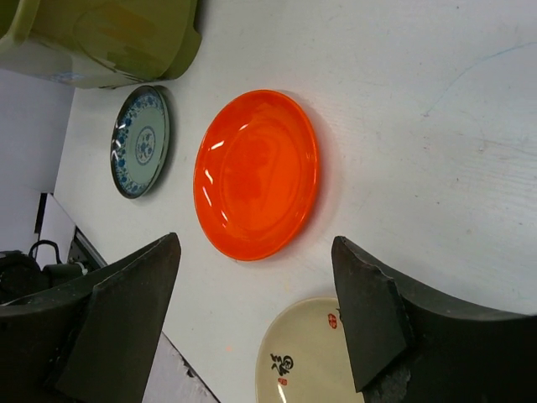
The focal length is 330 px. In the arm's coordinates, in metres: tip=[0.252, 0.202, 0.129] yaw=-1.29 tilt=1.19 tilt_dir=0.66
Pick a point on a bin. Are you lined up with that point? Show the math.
Bin: at (85, 44)
Spot straight below the gripper: (365, 249)
Error right in the image ~ -0.226 m
Error up in the image ~ 0.198 m
Image right, in the arm's axes = (cos(yaw), sin(yaw)) = (cos(-1.29), sin(-1.29)) = (0.277, -0.961)
Image up, in the arm's axes = (-sin(yaw), cos(yaw)) = (0.961, 0.277)
Move = error right * image right + error up * image up = -0.226 * (0.277, -0.961) + 0.198 * (0.961, 0.277) = (0.128, 0.272) m
Goal = tip + move = (0.252, 0.202) + (0.128, 0.272) = (0.380, 0.474) m
Distance to move = sqrt(0.128**2 + 0.272**2) = 0.301 m
Lined up (within 0.02 m)? 0.301 >= 0.02, so no
